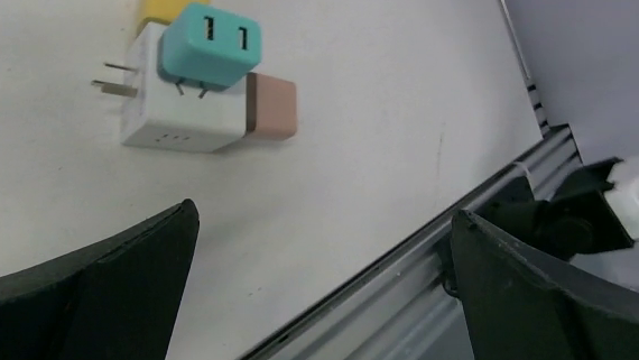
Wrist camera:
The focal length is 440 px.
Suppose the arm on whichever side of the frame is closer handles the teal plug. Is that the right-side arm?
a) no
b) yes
a)
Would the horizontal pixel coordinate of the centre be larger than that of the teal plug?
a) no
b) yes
b)
